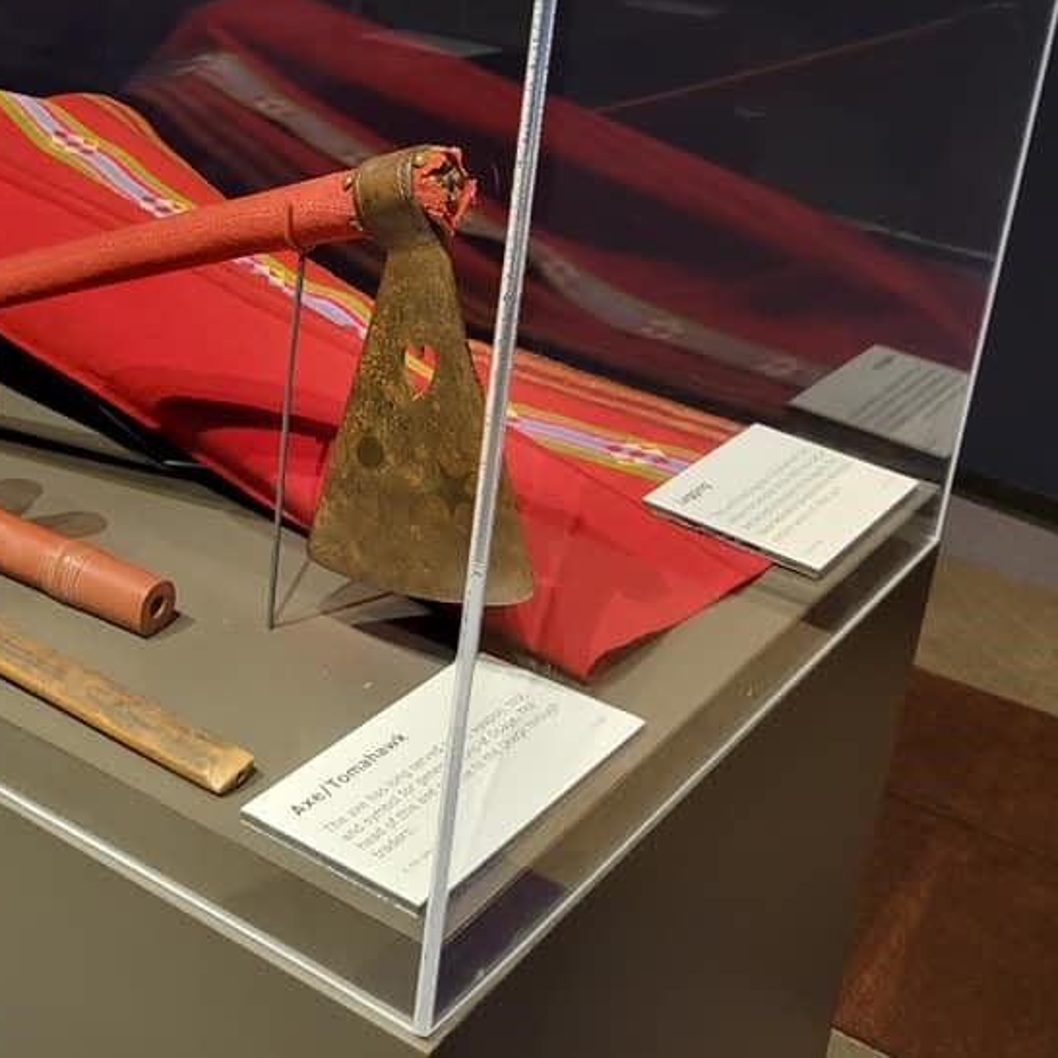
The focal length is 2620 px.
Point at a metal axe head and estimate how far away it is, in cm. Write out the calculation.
Pixel: (411, 417)
Endpoints: (400, 154), (423, 595)
Size in the image = sqrt((423 - 400)^2 + (595 - 154)^2) = 442 px
Physical size: about 19.4 cm
Depth = focal length * physical size / size in the image = 2620 * 19.4 / 442 = 115.0 cm
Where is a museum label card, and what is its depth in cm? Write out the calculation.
Pixel: (407, 777)
Endpoints: (280, 836), (628, 712)
Size in the image = sqrt((628 - 280)^2 + (836 - 712)^2) = 369 px
Physical size: about 15.7 cm
Depth = focal length * physical size / size in the image = 2620 * 15.7 / 369 = 111.5 cm
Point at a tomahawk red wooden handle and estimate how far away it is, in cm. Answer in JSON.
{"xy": [2, 278], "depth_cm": 132.6}
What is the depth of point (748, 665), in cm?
125.0
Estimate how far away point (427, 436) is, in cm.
114.0
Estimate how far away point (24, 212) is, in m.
1.470
